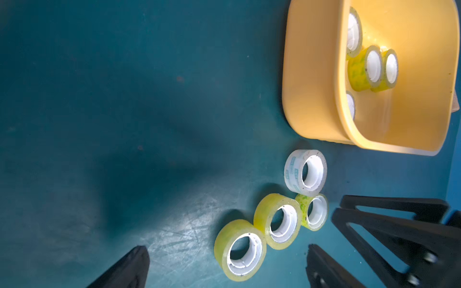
The yellowish roll at <389, 56> lies roughly 29.0 centimetres from the fingertips.
Relative to the end effector, the tape roll at <281, 238> falls on the right.
The tape roll at <281, 238> sits 15.7 centimetres from the camera.
